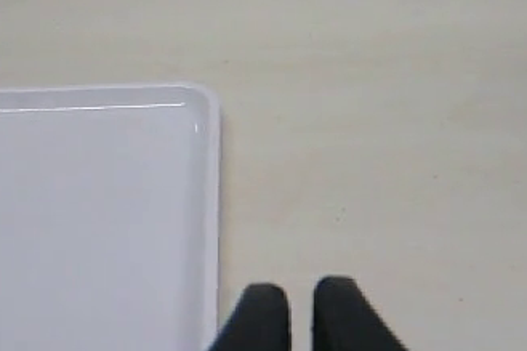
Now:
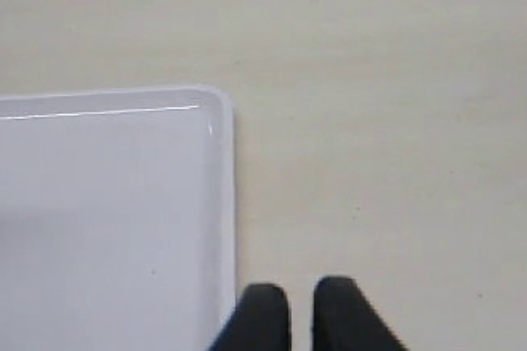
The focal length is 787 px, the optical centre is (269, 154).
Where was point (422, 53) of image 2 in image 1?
[409, 56]
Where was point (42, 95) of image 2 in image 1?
[27, 89]
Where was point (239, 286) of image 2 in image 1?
[225, 285]
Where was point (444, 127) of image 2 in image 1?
[431, 130]
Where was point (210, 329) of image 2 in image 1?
[193, 327]
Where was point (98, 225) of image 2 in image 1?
[81, 221]
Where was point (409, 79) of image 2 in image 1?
[396, 81]
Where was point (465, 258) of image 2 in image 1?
[450, 261]
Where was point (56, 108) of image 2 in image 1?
[41, 102]
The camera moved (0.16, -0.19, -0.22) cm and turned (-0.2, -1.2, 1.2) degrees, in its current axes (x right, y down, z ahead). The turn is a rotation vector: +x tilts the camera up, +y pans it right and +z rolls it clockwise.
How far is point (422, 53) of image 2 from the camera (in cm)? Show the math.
In image 1: (409, 56)
Lens distortion: small
With the camera's turn undone = (409, 56) rotated by (0.2, 1.2, -1.2) degrees = (424, 50)
Shift in y = 50 - 53 = -3 px, too small to triangulate
Estimated depth ≈ 58.5 cm
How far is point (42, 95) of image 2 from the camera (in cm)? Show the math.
In image 1: (27, 89)
Lens distortion: small
With the camera's turn undone = (27, 89) rotated by (0.2, 1.2, -1.2) degrees = (44, 92)
Shift in y = 92 - 95 = -3 px, too small to triangulate
Estimated depth ≈ 53.2 cm
